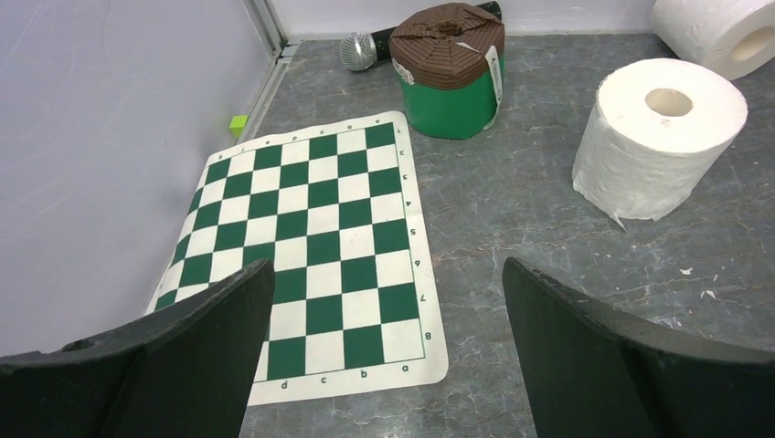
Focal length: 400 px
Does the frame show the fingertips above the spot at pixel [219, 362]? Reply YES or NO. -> YES.
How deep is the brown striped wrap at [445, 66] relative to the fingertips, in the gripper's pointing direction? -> Counting only the direction the gripper points, the brown striped wrap is ahead of the jaw tips by 285 mm.
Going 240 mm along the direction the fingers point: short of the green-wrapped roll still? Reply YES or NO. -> YES
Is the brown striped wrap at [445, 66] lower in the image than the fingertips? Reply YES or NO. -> NO.
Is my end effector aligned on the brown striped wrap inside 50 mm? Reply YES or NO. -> NO
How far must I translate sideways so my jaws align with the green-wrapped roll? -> The lateral move that lines the hand up with the green-wrapped roll is 60 mm to the right.
